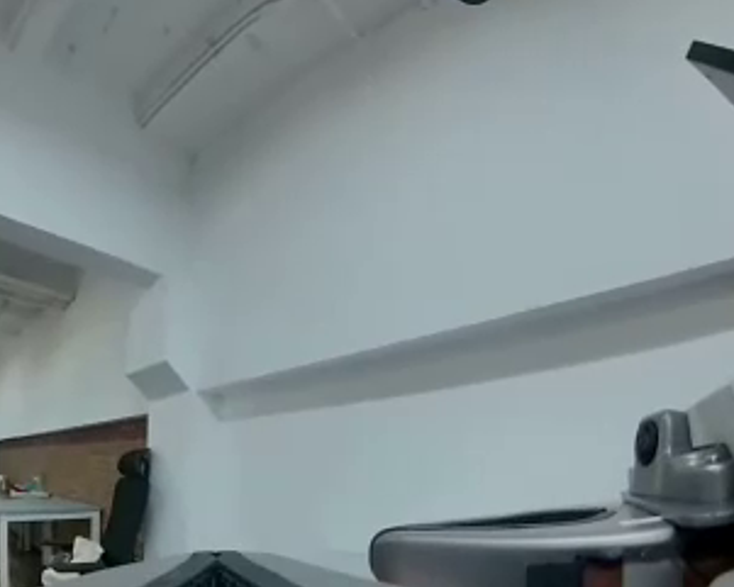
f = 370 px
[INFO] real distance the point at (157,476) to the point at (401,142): 2.03 m
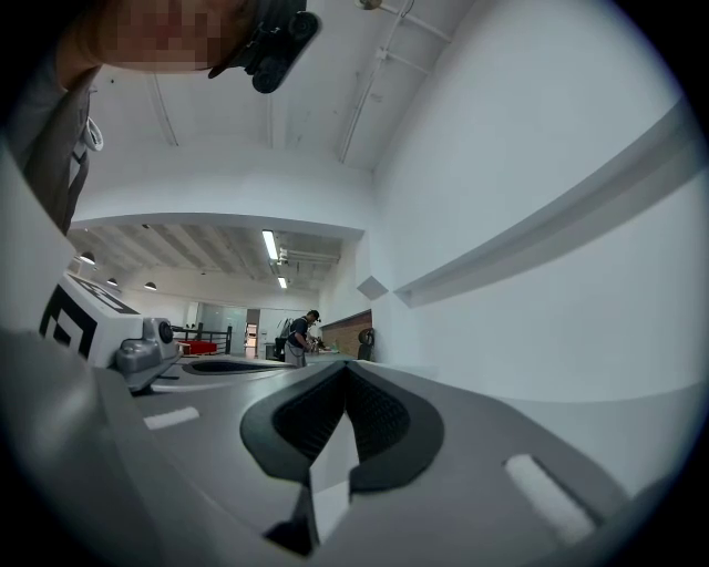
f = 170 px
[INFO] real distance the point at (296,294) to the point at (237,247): 2.53 m
